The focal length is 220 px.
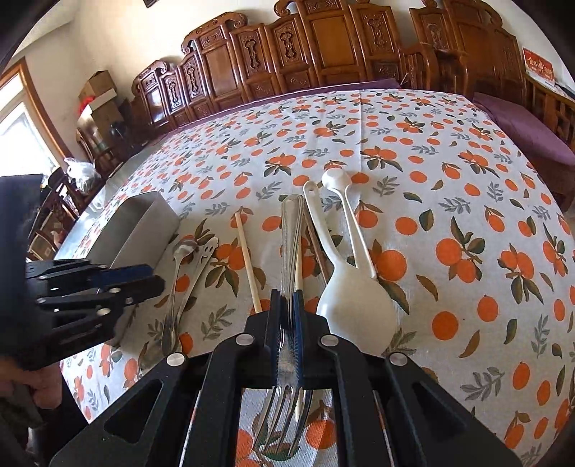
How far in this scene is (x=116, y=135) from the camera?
1.312 metres

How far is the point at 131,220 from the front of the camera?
12.11 inches

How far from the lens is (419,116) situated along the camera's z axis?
29.9cm

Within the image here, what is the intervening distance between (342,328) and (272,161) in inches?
10.17

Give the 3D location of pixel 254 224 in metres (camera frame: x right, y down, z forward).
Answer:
(-0.033, -0.019, 0.234)

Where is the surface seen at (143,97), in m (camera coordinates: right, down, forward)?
(-1.227, -1.244, 1.299)

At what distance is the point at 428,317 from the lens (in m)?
0.125

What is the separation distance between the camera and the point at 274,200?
0.249m

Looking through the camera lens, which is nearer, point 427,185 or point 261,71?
point 427,185

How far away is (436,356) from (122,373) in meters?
0.289

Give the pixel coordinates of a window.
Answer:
[15, 139]

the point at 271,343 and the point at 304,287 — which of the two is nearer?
the point at 271,343

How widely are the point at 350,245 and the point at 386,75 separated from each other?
3.764ft

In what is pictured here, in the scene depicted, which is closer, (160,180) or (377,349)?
(377,349)

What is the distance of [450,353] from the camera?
4.06 inches

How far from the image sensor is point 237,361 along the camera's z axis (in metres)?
0.068

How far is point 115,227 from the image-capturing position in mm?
280

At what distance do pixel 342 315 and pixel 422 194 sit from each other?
0.157 metres
